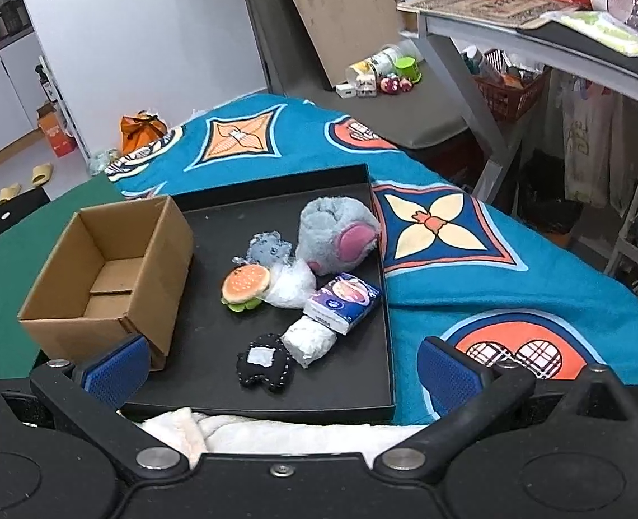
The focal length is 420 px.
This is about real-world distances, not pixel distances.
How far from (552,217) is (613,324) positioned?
0.457m

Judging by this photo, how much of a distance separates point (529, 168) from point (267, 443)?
0.809 metres

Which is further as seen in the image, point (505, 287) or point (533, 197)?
point (533, 197)

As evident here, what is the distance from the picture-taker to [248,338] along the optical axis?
439 millimetres

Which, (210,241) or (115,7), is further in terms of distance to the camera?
(115,7)

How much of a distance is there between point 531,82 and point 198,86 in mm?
1478

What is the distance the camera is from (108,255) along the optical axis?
0.548 meters

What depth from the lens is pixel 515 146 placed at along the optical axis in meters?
0.808

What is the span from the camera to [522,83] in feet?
2.296

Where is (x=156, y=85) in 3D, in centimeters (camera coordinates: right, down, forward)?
(-68.7, -74.4, 158.2)

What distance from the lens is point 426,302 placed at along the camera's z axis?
0.430m

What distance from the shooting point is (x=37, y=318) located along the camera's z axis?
0.395 meters

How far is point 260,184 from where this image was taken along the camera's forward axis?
58.8cm

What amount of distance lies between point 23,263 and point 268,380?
0.546m

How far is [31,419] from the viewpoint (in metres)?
0.071

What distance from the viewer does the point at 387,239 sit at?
508mm

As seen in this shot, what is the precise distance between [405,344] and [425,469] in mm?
366

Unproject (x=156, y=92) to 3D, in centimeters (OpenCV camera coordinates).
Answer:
(-69.0, -71.5, 159.8)

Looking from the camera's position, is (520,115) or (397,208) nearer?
(397,208)

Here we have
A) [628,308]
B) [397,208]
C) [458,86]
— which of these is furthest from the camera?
[458,86]

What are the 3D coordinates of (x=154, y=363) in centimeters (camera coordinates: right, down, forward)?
(-17.0, 11.1, 40.3)

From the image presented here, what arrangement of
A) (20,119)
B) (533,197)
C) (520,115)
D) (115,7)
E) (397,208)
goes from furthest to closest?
(20,119)
(115,7)
(533,197)
(520,115)
(397,208)

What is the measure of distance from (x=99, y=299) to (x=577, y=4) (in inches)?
31.36
